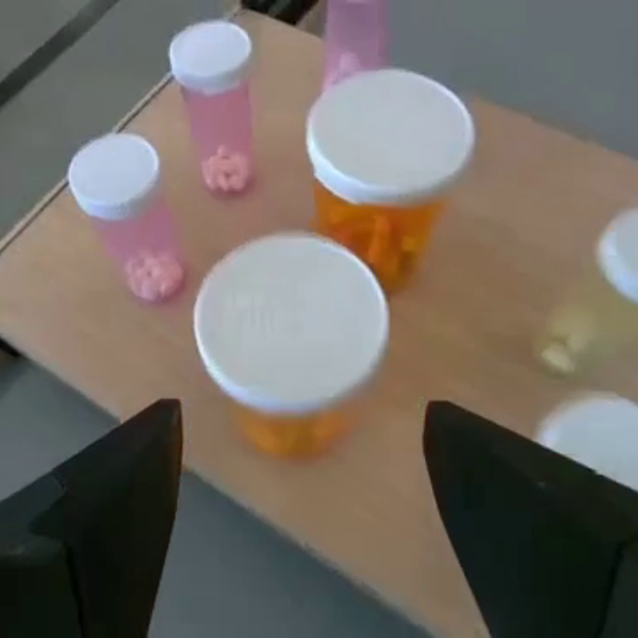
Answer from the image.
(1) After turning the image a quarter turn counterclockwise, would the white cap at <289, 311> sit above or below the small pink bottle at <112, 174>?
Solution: above
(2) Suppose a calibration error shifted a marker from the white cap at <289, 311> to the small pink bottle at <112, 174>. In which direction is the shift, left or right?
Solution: left
